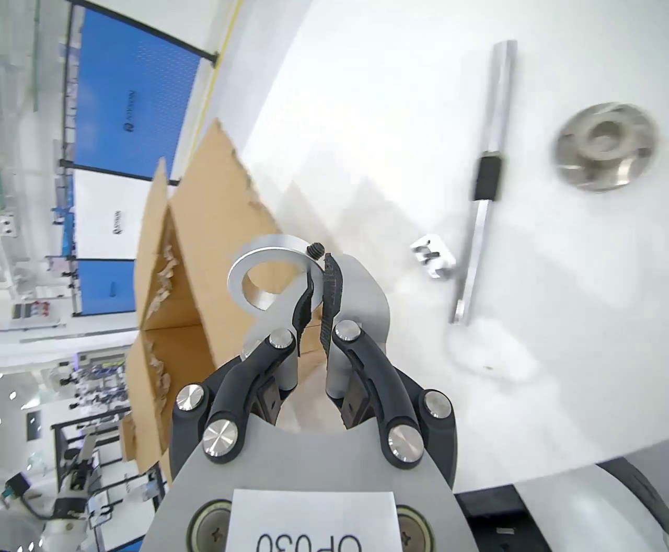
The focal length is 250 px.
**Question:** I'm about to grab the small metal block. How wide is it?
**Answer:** 2.6 centimetres.

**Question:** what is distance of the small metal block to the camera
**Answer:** 22.8 centimetres.

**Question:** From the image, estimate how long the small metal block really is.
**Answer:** 4.5 centimetres.

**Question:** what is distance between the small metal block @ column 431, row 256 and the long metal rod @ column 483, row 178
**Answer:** 7.6 centimetres.

